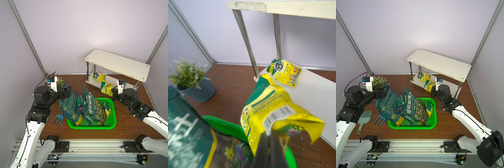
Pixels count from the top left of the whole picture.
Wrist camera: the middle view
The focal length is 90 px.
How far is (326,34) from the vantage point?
0.35 m

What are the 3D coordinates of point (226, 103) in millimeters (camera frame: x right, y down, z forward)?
(-131, 96, 523)

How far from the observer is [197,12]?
55.5 centimetres

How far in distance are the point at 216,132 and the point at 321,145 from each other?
0.32m

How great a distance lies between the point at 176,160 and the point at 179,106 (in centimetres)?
8.0

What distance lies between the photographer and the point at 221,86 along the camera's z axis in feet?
2.09

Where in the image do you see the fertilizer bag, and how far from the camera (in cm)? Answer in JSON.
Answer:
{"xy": [271, 107], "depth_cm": 9.9}

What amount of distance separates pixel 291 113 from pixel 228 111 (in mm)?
438

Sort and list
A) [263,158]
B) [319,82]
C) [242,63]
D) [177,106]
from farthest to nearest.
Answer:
[242,63]
[319,82]
[177,106]
[263,158]

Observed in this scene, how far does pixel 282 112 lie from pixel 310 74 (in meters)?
0.39

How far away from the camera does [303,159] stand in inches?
10.76

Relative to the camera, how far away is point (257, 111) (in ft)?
0.34

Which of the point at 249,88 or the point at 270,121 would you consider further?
the point at 249,88

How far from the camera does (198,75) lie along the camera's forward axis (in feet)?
1.61

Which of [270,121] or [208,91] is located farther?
[208,91]

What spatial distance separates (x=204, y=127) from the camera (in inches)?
7.63

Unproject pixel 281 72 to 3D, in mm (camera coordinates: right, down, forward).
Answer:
(127, -49, 396)

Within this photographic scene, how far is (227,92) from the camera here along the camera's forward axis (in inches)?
22.62
